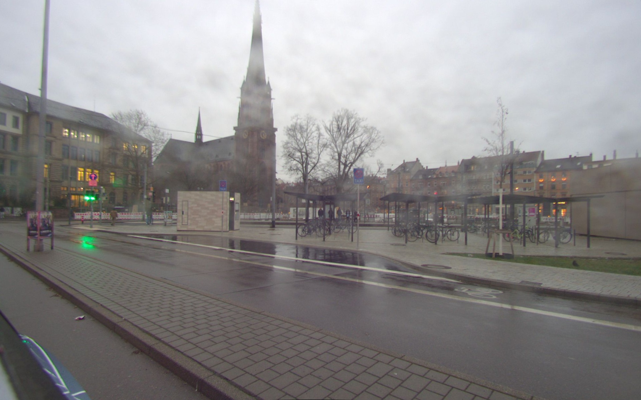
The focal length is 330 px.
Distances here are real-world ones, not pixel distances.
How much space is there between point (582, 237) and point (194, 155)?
243ft

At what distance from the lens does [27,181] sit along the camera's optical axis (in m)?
58.1

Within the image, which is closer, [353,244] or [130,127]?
[353,244]

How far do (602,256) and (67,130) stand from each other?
87.6m

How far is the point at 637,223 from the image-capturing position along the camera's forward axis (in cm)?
1925

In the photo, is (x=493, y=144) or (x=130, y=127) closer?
(x=493, y=144)

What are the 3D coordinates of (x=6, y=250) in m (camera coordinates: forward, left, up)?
(11.20, 10.38, -1.68)

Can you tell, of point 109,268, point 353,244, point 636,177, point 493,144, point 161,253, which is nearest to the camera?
point 109,268

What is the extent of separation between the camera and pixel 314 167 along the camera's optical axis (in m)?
66.9

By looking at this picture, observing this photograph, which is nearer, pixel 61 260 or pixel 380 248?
pixel 61 260

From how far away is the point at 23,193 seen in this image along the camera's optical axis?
5677cm

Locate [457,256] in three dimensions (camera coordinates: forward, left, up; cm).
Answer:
(1282, -545, -215)

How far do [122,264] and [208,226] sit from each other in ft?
47.4

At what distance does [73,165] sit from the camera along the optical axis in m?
71.8

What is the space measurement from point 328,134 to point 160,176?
111ft

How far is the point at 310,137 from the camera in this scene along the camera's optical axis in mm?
68944

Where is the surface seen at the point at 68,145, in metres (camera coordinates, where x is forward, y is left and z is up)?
(70.93, 52.53, 11.11)

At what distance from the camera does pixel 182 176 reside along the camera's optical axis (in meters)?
67.2

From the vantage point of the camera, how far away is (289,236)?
21045 mm

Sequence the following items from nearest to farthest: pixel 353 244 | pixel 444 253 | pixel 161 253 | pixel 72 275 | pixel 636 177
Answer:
pixel 72 275
pixel 161 253
pixel 444 253
pixel 353 244
pixel 636 177

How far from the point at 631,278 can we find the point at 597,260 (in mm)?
6538

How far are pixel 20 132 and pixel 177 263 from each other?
6357cm

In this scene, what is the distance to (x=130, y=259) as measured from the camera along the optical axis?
10158mm
